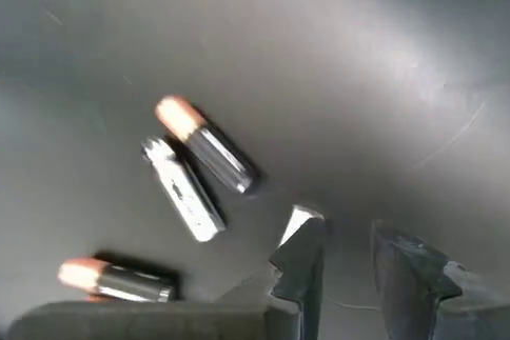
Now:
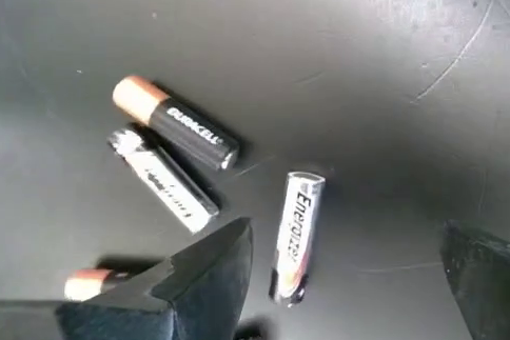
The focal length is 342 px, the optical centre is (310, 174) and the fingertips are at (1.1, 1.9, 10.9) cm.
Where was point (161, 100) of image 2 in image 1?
[200, 124]
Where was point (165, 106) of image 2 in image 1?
[203, 130]
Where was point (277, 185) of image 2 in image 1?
[281, 215]
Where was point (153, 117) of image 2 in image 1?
[190, 136]
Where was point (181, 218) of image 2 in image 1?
[191, 227]
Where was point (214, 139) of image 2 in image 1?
[238, 166]
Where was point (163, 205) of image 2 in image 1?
[177, 212]
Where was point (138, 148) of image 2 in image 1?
[168, 160]
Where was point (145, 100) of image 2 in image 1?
[187, 121]
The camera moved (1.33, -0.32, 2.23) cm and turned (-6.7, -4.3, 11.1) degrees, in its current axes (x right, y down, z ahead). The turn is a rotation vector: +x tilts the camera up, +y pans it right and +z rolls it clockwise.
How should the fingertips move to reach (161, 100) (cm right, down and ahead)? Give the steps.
In image 1: (200, 124)
Lens distortion: small
Without the rotation = (200, 124) rotated by (6.7, 4.3, -11.1) degrees = (214, 104)
Disparity in x = 214 − 161 = 53 px
Pixels from centre = 214 − 310 = -96 px
Depth = (focal length × move right − pixels from centre × move ahead) ÷ disparity = (342 × 1.33 − (-96) × 2.23) ÷ 53 = (454.86 − (-214.08)) ÷ 53 = 668.94 ÷ 53 = 12.6 cm
Right of the camera = (x − centre x) × depth ÷ focal length = (161 − 310) × 12.6 ÷ 342 = -5.5 cm
Down from the camera = (y − centre y) × depth ÷ focal length = (100 − 174) × 12.6 ÷ 342 = -2.7 cm
From the fingertips = (right, down, depth) − fingertips = (-5.5, -2.7, 12.6) − (1.1, 1.9, 10.9) = (-6.6, -4.6, 1.7) cm
If I closed now, would that point be between the fingertips? no
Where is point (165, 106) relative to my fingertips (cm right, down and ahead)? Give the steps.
In image 1: (203, 130)
Lens distortion: small
Without the rotation = (203, 130) rotated by (6.7, 4.3, -11.1) degrees = (219, 109)
Disparity in x = 219 − 165 = 54 px
Pixels from centre = 219 − 310 = -91 px
Depth = (focal length × move right − pixels from centre × move ahead) ÷ disparity = (342 × 1.33 − (-91) × 2.23) ÷ 54 = (454.86 − (-202.93)) ÷ 54 = 657.79 ÷ 54 = 12.2 cm
Right of the camera = (x − centre x) × depth ÷ focal length = (165 − 310) × 12.2 ÷ 342 = -5.2 cm
Down from the camera = (y − centre y) × depth ÷ focal length = (106 − 174) × 12.2 ÷ 342 = -2.4 cm
From the fingertips = (right, down, depth) − fingertips = (-5.2, -2.4, 12.2) − (1.1, 1.9, 10.9) = (-6.3, -4.3, 1.3) cm
If I closed now, would that point be between the fingertips? no
